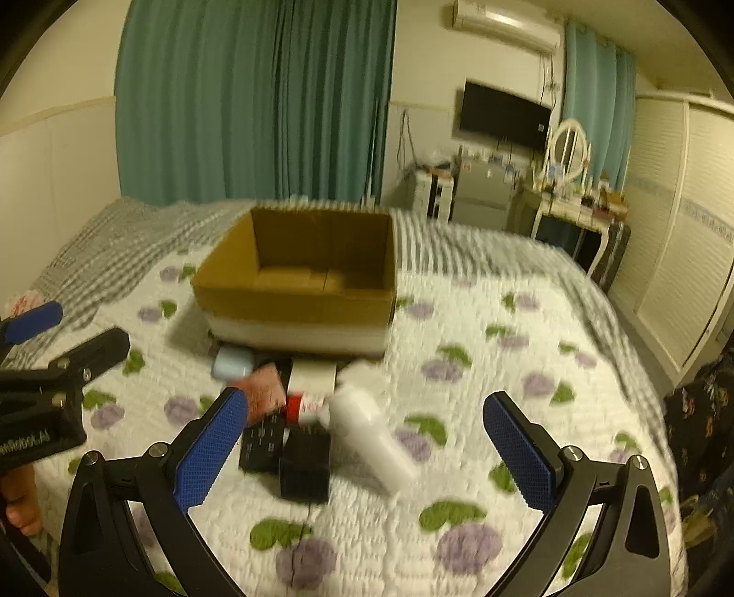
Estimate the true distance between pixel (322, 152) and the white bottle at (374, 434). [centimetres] 237.0 centimetres
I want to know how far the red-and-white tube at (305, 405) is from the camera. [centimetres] 25.9 centimetres
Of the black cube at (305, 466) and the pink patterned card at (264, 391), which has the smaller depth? The black cube
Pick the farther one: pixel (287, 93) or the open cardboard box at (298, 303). Pixel (287, 93)
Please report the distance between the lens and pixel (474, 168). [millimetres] 1644 millimetres
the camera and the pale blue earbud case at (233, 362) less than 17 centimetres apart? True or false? False
